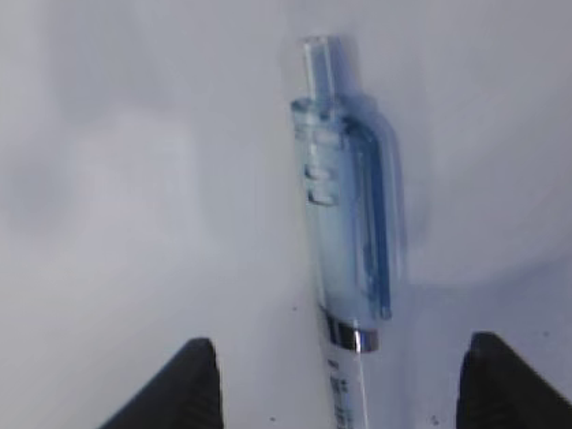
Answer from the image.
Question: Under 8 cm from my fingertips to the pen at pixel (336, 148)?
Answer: yes

